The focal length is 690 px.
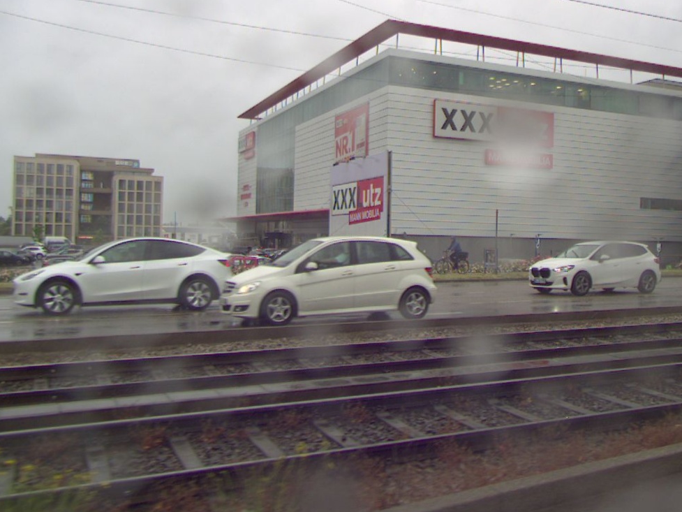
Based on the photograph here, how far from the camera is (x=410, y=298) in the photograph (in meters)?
13.5

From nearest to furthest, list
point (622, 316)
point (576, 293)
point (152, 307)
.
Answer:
point (622, 316)
point (152, 307)
point (576, 293)

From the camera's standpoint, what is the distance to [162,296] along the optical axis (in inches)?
606

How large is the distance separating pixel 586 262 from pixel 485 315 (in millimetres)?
8680

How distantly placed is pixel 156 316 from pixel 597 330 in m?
9.20

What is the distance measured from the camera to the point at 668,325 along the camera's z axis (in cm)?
1297

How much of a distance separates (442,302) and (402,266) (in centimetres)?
113

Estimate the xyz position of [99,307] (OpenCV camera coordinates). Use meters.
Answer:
(-5.17, 1.05, 15.02)

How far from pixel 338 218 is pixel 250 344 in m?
29.4

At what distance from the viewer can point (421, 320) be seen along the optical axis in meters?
12.3

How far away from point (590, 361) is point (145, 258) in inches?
391

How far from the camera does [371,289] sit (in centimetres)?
1310

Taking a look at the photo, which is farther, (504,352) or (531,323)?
(531,323)

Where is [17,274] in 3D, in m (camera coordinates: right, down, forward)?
(-12.77, 0.66, 27.77)

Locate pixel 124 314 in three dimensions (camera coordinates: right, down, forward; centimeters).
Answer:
(-466, 120, 1508)

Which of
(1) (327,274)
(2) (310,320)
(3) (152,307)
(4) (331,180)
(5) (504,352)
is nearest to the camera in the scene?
(5) (504,352)

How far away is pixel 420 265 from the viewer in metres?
13.5

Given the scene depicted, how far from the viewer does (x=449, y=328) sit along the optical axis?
1200cm

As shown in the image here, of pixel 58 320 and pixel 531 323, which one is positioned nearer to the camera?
pixel 531 323

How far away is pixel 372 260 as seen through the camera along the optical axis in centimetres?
1317

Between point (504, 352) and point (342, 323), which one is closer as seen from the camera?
point (504, 352)

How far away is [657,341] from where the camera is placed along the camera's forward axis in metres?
10.7

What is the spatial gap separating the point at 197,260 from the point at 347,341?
21.2 feet
